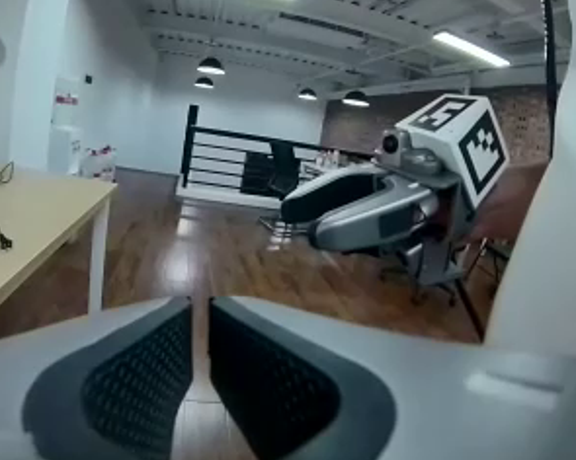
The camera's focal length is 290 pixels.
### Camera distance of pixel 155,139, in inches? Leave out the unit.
167.0

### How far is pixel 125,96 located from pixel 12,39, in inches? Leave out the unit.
126.1

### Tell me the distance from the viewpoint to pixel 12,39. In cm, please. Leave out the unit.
87.6

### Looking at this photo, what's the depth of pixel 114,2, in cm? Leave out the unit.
246.8

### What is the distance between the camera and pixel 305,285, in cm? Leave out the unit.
228.4

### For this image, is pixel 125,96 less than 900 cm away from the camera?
Yes

